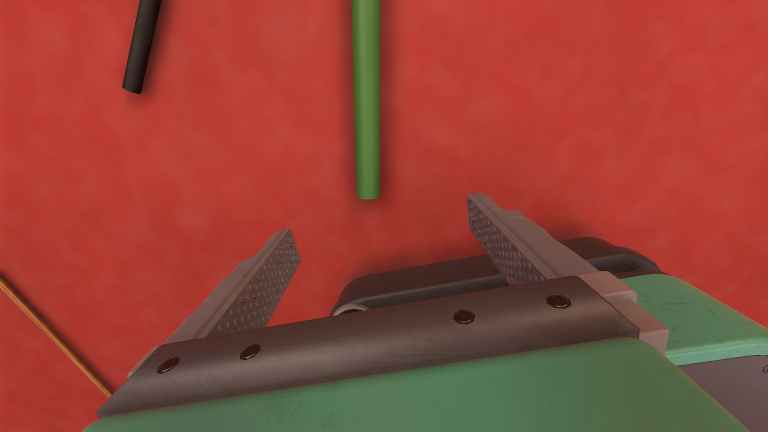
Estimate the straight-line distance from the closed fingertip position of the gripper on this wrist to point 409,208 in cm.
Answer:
28.3

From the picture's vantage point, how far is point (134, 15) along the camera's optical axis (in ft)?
1.23

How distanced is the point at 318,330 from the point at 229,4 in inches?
18.04

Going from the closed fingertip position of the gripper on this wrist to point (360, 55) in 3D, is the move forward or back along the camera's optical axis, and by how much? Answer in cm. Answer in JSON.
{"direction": "forward", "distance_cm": 17.6}

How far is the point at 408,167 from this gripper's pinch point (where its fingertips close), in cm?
27.2

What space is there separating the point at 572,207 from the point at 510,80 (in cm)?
22.1

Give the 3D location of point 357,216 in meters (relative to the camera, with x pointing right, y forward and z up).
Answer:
(-0.042, 0.470, -0.001)

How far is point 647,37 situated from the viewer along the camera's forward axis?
0.38m

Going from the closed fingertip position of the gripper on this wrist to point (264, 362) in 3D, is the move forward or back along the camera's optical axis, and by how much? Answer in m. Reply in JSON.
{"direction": "back", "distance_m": 0.121}

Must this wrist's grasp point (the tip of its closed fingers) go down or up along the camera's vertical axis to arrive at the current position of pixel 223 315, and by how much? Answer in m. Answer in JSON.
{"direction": "down", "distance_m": 0.028}

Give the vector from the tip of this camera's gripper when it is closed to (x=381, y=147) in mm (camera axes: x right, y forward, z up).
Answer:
(-1, 247, 109)

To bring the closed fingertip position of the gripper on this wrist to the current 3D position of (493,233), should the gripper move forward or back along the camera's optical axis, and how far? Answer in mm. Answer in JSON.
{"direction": "back", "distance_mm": 49}

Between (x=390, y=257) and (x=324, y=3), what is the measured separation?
0.37 meters

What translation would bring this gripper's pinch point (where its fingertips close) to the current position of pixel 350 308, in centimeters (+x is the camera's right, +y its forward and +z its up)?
(-4.3, 20.8, -11.6)

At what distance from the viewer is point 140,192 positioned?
45.7 cm

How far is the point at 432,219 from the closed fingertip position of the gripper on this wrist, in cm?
29.6

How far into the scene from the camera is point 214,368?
6.6 centimetres

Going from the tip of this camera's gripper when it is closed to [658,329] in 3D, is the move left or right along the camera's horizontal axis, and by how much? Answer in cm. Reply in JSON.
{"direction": "right", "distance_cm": 6.4}

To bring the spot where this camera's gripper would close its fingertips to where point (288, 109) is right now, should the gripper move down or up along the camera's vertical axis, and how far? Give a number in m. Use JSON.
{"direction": "up", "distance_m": 0.159}

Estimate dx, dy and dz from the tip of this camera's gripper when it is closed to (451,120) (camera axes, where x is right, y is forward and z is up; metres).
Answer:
(0.099, 0.233, 0.145)
